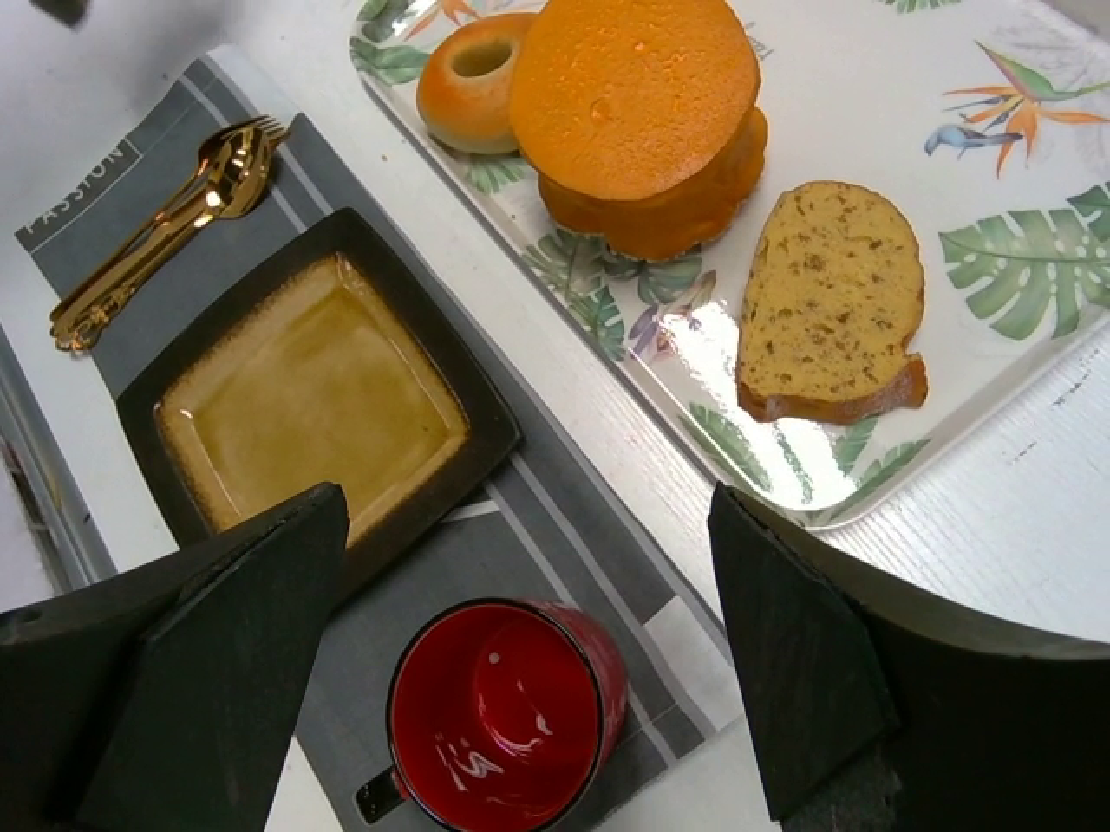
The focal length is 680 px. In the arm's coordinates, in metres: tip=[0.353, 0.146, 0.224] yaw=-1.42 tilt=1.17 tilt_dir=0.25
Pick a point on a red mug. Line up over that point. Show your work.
Red mug: pixel (507, 702)
Spot straight below the gripper: (632, 566)
Error right in the image ≈ -0.063 m
Error up in the image ≈ -0.065 m
Image right, in the arm's axes = (cos(yaw), sin(yaw)) = (cos(-1.42), sin(-1.42)) = (0.150, -0.989)
Image up, in the arm's axes = (-sin(yaw), cos(yaw)) = (0.989, 0.150)
Move = error right · image right + error up · image up = -0.063 · (0.150, -0.989) + (-0.065) · (0.989, 0.150) = (-0.074, 0.053) m
Goal = tip + move = (0.353, 0.146) + (-0.074, 0.053) = (0.279, 0.199) m
Length of the move = √((-0.074)² + 0.053²) = 0.091 m
Lined up before the move (within 0.02 m)? 0.091 ≥ 0.02, so no
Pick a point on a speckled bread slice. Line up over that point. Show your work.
Speckled bread slice: pixel (835, 295)
Spot straight below the gripper: (632, 566)
Error right in the image ≈ 0.103 m
Error up in the image ≈ 0.123 m
Image right, in the arm's axes = (cos(yaw), sin(yaw)) = (cos(-1.42), sin(-1.42)) = (0.150, -0.989)
Image up, in the arm's axes = (-sin(yaw), cos(yaw)) = (0.989, 0.150)
Move = error right · image right + error up · image up = 0.103 · (0.150, -0.989) + 0.123 · (0.989, 0.150) = (0.137, -0.083) m
Goal = tip + move = (0.353, 0.146) + (0.137, -0.083) = (0.490, 0.063) m
Length of the move = √(0.137² + (-0.083)²) = 0.160 m
Lined up before the move (within 0.02 m)? 0.160 ≥ 0.02, so no
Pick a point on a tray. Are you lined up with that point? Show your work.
Tray: pixel (965, 108)
Spot straight below the gripper: (632, 566)
Error right in the image ≈ 0.180 m
Error up in the image ≈ 0.231 m
Image right, in the arm's axes = (cos(yaw), sin(yaw)) = (cos(-1.42), sin(-1.42)) = (0.150, -0.989)
Image up, in the arm's axes = (-sin(yaw), cos(yaw)) = (0.989, 0.150)
Move = error right · image right + error up · image up = 0.180 · (0.150, -0.989) + 0.231 · (0.989, 0.150) = (0.255, -0.143) m
Goal = tip + move = (0.353, 0.146) + (0.255, -0.143) = (0.608, 0.003) m
Length of the move = √(0.255² + (-0.143)²) = 0.292 m
Lined up (within 0.02 m)? 0.292 ≥ 0.02, so no
